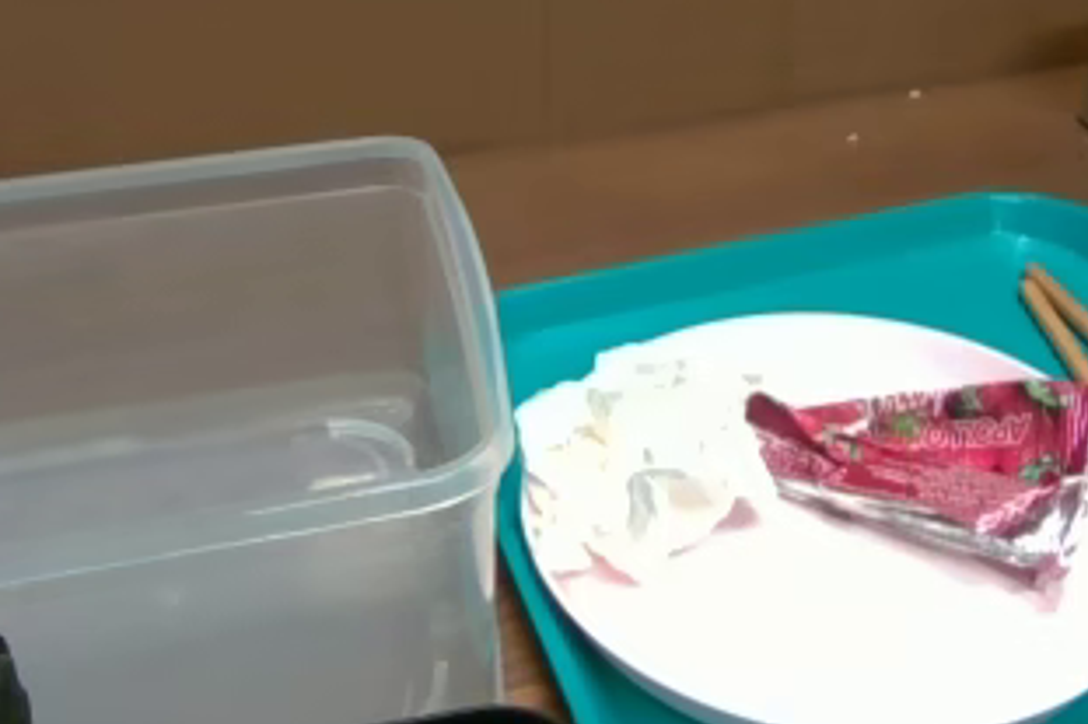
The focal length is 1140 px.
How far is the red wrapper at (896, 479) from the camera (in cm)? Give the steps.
True size: about 8.5 cm
Opposite edges: (778, 479), (1082, 479)
Size in pixels = 1082 - 778 = 304 px
Depth = focal length * true size / size in pixels = 1140 * 8.5 / 304 = 31.9 cm
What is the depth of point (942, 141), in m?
0.610
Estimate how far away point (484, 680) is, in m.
0.263
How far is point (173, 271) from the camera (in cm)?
36.5
